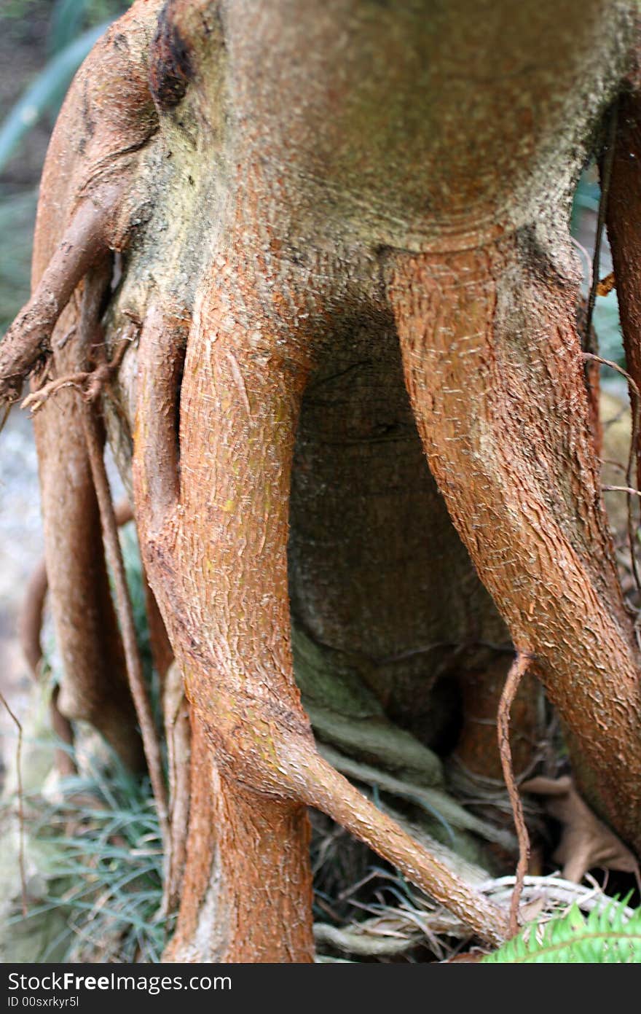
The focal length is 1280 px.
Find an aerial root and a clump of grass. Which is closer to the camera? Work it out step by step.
Aerial root: at (510, 782), depth ≈ 82.7 cm
Clump of grass: at (101, 867), depth ≈ 121.8 cm
Depths: 82.7 < 121.8
Answer: aerial root
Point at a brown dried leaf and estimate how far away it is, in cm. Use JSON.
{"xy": [580, 832], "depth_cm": 100.4}
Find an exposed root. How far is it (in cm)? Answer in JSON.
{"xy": [127, 619], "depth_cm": 100.3}
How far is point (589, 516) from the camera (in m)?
0.862
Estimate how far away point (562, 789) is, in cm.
104.2
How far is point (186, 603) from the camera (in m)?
0.832
